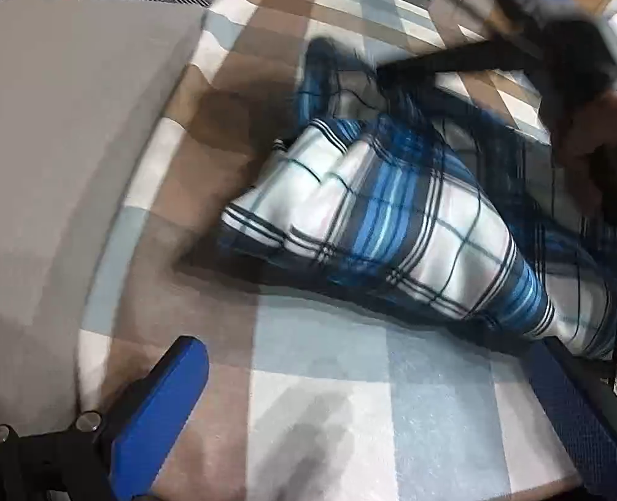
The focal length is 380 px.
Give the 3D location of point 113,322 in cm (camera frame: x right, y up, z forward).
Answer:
(-7.6, -2.8, 13.1)

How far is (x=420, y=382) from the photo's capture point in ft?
0.51

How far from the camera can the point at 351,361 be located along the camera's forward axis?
154mm

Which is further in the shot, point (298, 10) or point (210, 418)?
point (298, 10)

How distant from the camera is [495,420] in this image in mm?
150

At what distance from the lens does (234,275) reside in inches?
6.36

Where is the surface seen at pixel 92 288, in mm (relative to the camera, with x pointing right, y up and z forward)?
(-88, -16, 136)

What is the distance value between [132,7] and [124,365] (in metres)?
0.21

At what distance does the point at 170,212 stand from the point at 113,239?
0.102 feet

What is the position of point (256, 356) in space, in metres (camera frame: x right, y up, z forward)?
(-0.021, -0.041, 0.145)

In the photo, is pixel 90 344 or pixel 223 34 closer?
pixel 90 344

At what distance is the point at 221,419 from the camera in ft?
0.41

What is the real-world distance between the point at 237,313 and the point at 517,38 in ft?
0.57

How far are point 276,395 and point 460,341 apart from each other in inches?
3.69

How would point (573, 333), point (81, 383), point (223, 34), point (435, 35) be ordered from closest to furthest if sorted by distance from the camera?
point (81, 383) → point (573, 333) → point (223, 34) → point (435, 35)

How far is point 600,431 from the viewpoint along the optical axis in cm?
5.7

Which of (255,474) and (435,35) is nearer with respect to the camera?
(255,474)

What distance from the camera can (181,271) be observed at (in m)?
0.15

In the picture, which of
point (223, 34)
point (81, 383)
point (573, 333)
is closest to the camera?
point (81, 383)

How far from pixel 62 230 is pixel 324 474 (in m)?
0.13

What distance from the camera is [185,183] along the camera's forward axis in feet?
0.59

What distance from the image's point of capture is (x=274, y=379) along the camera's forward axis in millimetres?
142
